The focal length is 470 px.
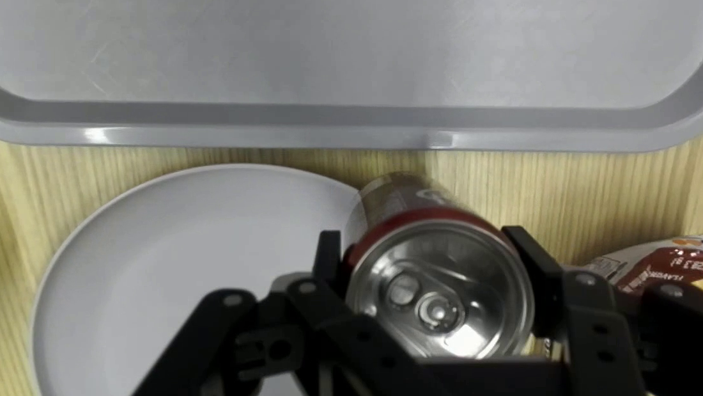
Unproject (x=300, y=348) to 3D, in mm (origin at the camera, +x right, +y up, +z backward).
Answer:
(-13, -37, -114)

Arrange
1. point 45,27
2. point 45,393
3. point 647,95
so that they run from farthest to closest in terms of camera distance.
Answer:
point 45,393 → point 647,95 → point 45,27

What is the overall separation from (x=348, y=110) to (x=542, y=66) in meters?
0.101

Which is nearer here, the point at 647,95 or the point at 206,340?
the point at 206,340

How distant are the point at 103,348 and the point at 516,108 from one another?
0.278 metres

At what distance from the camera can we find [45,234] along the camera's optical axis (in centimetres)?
26.0

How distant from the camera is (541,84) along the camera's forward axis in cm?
24.4

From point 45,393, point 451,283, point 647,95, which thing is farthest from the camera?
point 45,393

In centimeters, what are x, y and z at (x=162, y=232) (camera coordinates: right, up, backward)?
(-10.6, -1.9, -25.8)

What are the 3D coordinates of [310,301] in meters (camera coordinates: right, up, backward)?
(-0.010, -0.025, -0.113)

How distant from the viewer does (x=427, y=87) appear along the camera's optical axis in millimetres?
242

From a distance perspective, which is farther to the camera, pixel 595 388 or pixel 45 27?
pixel 45 27

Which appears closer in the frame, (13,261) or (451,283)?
(451,283)

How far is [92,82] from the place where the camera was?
0.233 metres

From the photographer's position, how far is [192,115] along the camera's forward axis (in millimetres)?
233

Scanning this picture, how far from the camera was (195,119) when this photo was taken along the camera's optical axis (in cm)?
23.1

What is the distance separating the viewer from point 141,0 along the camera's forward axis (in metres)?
0.223

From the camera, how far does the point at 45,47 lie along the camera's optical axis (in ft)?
0.745

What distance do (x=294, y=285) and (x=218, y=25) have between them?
159 mm

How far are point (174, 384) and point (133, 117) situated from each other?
7.10 inches

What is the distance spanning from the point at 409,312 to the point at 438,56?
143mm

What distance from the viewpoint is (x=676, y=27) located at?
0.781ft

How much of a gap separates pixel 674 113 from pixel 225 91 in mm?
229
